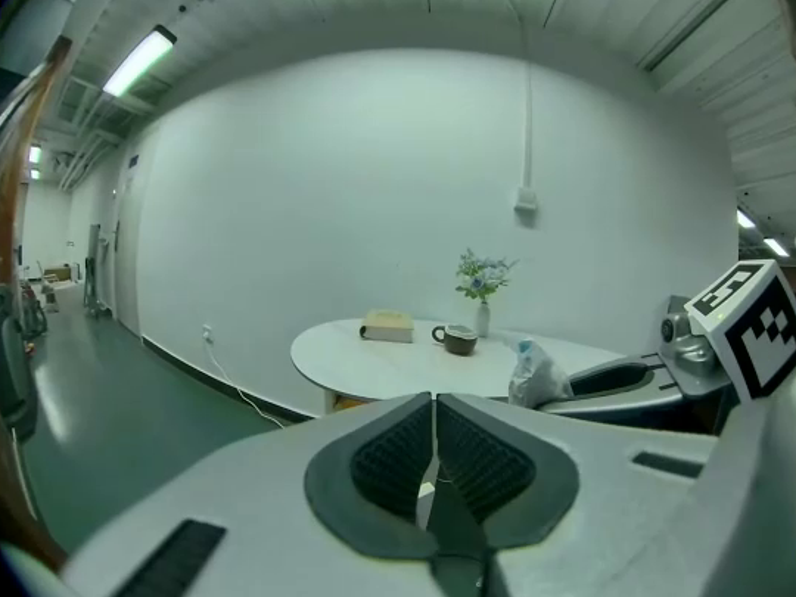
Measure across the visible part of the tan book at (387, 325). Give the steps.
True size ≈ 14.7 cm
Endpoints: (363, 323), (412, 327)
Apparent size = √((412 − 363)² + (327 − 323)²) = 49 px
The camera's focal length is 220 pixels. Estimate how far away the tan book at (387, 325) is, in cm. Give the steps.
Depth = focal length × true size ÷ apparent size = 220 × 14.7 ÷ 49 = 66.0 cm
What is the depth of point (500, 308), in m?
0.946
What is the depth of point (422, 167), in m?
0.912
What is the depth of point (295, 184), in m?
0.941
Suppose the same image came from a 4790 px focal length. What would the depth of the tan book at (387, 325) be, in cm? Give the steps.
Depth = focal length × true size ÷ apparent size = 4790 × 14.7 ÷ 49 = 1437.0 cm
